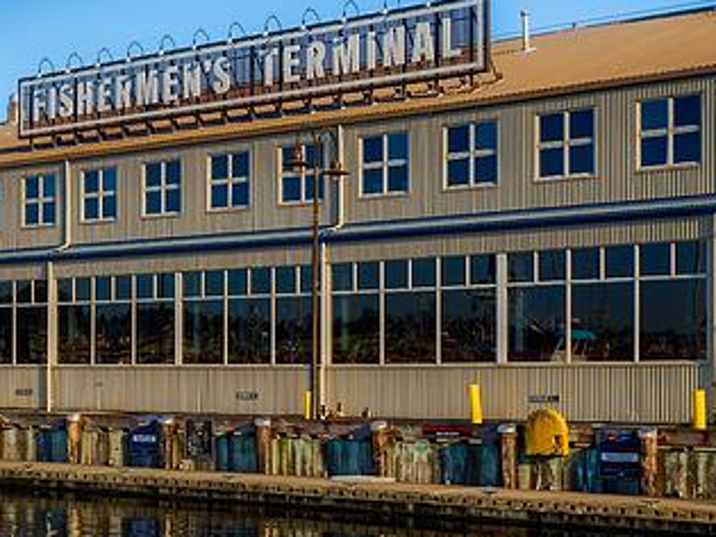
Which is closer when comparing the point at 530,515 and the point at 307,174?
the point at 530,515

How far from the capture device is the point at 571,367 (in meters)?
42.6

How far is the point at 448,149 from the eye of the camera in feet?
152

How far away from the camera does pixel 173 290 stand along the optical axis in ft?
168

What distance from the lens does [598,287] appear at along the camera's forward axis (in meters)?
42.5

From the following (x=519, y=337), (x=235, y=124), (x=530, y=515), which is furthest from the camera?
(x=235, y=124)

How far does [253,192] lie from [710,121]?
45.9ft

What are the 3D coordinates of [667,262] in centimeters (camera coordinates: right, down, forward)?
(705, -12, 4142)

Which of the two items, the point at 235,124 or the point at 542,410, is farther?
the point at 235,124

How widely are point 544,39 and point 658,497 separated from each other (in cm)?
2127

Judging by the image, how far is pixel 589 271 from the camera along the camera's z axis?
140ft

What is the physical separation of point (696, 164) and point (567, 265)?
382 cm

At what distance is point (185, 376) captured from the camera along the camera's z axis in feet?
166

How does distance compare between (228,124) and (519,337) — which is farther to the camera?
(228,124)

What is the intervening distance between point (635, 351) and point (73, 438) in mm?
16195

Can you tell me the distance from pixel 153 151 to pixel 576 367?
16.3 m

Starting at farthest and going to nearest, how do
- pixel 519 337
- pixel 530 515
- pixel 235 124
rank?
pixel 235 124
pixel 519 337
pixel 530 515

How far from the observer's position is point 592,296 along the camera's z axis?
42598mm

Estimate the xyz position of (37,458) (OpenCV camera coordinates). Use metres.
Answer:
(-9.29, 5.54, 49.59)

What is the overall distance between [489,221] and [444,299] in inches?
93.5

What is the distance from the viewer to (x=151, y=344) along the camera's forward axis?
169 ft

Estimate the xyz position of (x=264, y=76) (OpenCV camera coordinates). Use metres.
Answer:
(-2.78, -5.73, 51.80)

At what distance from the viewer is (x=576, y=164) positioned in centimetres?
4368
